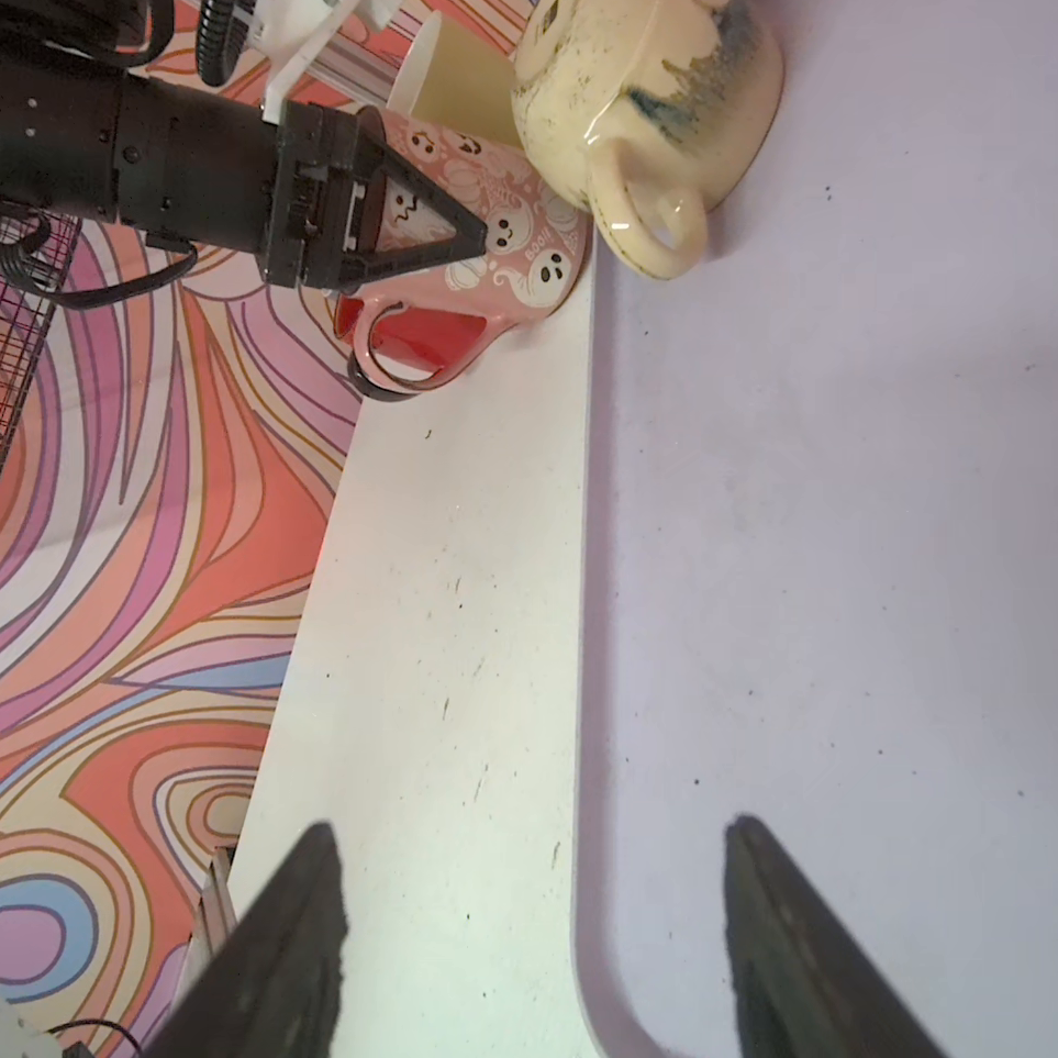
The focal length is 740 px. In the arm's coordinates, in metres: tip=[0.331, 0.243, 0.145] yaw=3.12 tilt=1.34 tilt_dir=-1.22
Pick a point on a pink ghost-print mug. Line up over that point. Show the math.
Pink ghost-print mug: at (509, 260)
Spot straight below the gripper: (1031, 926)
Gap right in the picture ≈ -0.116 m
Gap up in the picture ≈ 0.281 m
Picture right, in the arm's axes = (cos(yaw), sin(yaw)) = (cos(3.12), sin(3.12)) = (-1.000, 0.022)
Picture up, in the arm's axes = (-sin(yaw), cos(yaw)) = (-0.022, -1.000)
Move = gap right * picture right + gap up * picture up = -0.116 * (-1.000, 0.022) + 0.281 * (-0.022, -1.000) = (0.110, -0.284) m
New position = tip + move = (0.331, 0.243) + (0.110, -0.284) = (0.441, -0.041) m
Length of the move = sqrt(0.110^2 + (-0.284)^2) = 0.305 m
Lined up to begin with (within 0.02 m)? 0.305 >= 0.02, so no
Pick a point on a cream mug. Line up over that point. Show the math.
Cream mug: at (635, 79)
Spot straight below the gripper: (1031, 926)
Gap right in the picture ≈ 0.001 m
Gap up in the picture ≈ 0.242 m
Picture right, in the arm's axes = (cos(yaw), sin(yaw)) = (cos(3.12), sin(3.12)) = (-1.000, 0.022)
Picture up, in the arm's axes = (-sin(yaw), cos(yaw)) = (-0.022, -1.000)
Move = gap right * picture right + gap up * picture up = 0.001 * (-1.000, 0.022) + 0.242 * (-0.022, -1.000) = (-0.006, -0.242) m
New position = tip + move = (0.331, 0.243) + (-0.006, -0.242) = (0.325, 0.001) m
Length of the move = sqrt((-0.006)^2 + (-0.242)^2) = 0.242 m
Lined up to begin with (within 0.02 m)? 0.242 >= 0.02, so no
